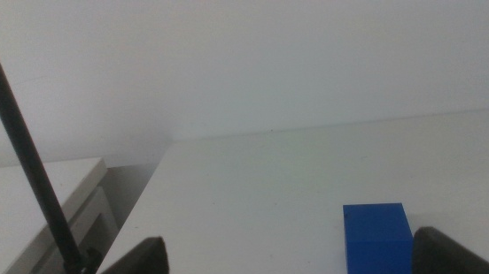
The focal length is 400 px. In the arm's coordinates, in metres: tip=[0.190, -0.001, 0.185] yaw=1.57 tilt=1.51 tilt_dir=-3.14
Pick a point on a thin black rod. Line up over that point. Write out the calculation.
Thin black rod: pixel (36, 177)
Where the gripper would land: below the image
Gap right in the image ≈ -0.270 m
Gap up in the image ≈ 0.284 m
Image right, in the arm's axes = (cos(yaw), sin(yaw)) = (cos(1.57), sin(1.57)) = (0.001, 1.000)
Image up, in the arm's axes = (-sin(yaw), cos(yaw)) = (-1.000, 0.001)
Move = gap right * image right + gap up * image up = -0.270 * (0.001, 1.000) + 0.284 * (-1.000, 0.001) = (-0.284, -0.270) m
Target = tip + move = (0.190, -0.001) + (-0.284, -0.270) = (-0.094, -0.271) m
Length of the move = sqrt((-0.284)^2 + (-0.270)^2) = 0.392 m
Lined up already (within 0.02 m)? 0.392 >= 0.02, so no
